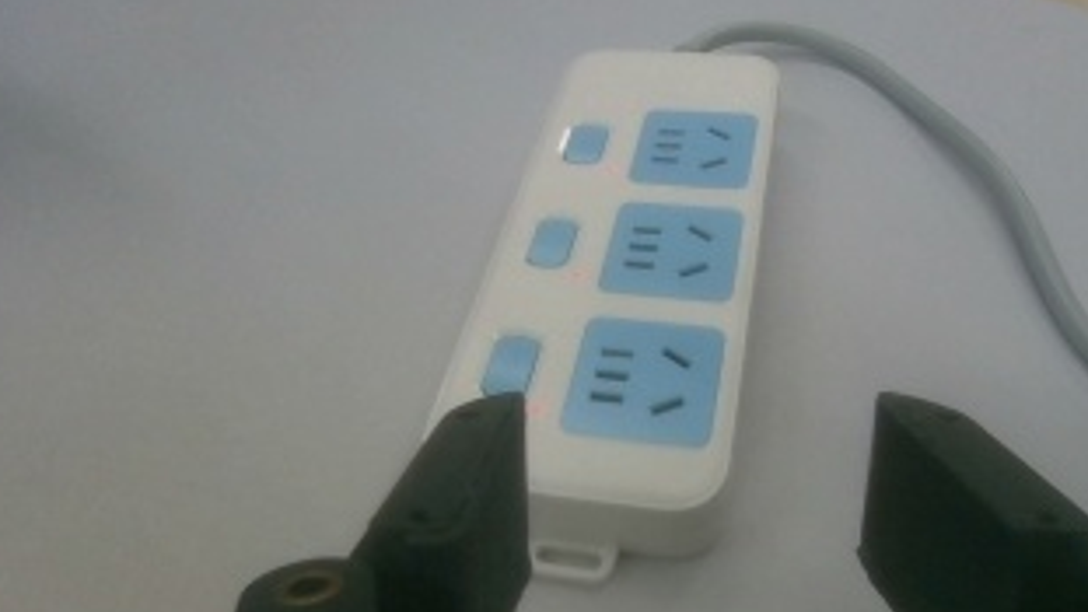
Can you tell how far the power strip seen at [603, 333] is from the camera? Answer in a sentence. As far as I can tell, the power strip seen at [603, 333] is 0.188 m from the camera.
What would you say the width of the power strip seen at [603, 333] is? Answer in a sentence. The breadth of the power strip seen at [603, 333] is about 0.070 m.
